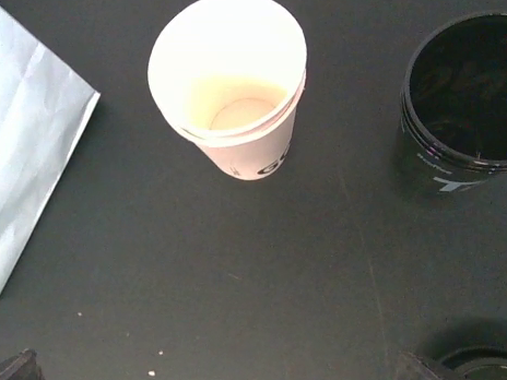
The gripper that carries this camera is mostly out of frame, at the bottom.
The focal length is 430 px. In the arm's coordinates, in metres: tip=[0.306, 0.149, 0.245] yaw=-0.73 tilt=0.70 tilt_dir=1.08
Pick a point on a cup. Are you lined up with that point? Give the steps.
Cup: at (226, 64)
Going straight down, the gripper lands at: (276, 338)
Gap right in the image ≈ -0.024 m
Gap up in the image ≈ 0.187 m
Image right, in the arm's axes = (cos(yaw), sin(yaw)) = (cos(-0.73), sin(-0.73)) = (0.745, -0.667)
Image up, in the arm's axes = (-sin(yaw), cos(yaw)) = (0.667, 0.745)
Move = gap right × image right + gap up × image up = -0.024 × (0.745, -0.667) + 0.187 × (0.667, 0.745) = (0.107, 0.155) m
Target = tip + move = (0.306, 0.149) + (0.107, 0.155) = (0.413, 0.304) m
Distance to move = √(0.107² + 0.155²) = 0.188 m
Lined up (within 0.02 m)? 0.188 ≥ 0.02, so no
